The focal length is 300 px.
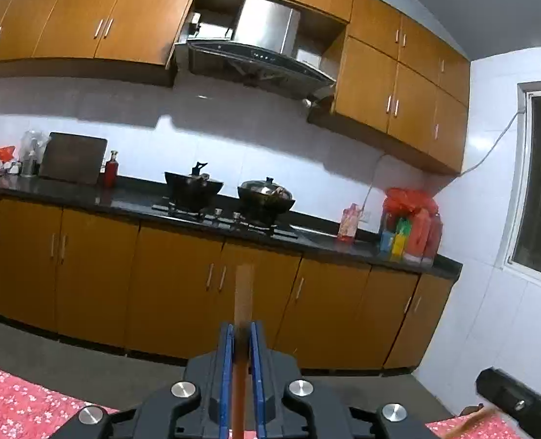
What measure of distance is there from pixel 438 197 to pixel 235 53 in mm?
1743

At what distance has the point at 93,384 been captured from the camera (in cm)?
100.0

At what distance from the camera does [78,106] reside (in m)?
1.532

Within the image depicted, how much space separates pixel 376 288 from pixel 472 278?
0.724 metres

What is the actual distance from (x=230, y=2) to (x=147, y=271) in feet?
5.411

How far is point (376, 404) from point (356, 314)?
555 mm

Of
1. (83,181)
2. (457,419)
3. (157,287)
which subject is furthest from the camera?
(83,181)

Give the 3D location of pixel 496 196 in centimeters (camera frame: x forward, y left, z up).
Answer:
(154.7, -146.9, 19.7)

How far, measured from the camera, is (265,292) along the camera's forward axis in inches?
55.03

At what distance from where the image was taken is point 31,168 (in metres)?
1.413

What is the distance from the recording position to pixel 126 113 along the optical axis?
5.335 feet

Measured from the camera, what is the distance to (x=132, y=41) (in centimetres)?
124.4

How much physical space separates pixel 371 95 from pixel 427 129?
47.5cm

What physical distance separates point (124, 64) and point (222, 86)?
0.641m

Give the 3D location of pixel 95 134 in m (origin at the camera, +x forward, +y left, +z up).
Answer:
(1.588, 1.060, 0.559)

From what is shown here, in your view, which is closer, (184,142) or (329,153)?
(184,142)

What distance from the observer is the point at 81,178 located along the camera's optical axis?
60.75 inches

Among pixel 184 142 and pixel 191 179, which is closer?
pixel 191 179

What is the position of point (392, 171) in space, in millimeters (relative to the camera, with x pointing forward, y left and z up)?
(2137, -928, 377)

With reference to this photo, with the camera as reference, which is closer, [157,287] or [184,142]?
[157,287]

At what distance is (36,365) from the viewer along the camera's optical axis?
36.84 inches

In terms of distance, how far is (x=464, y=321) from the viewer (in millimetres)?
1563

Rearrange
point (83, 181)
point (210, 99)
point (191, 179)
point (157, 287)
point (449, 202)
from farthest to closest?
point (449, 202) → point (210, 99) → point (83, 181) → point (191, 179) → point (157, 287)
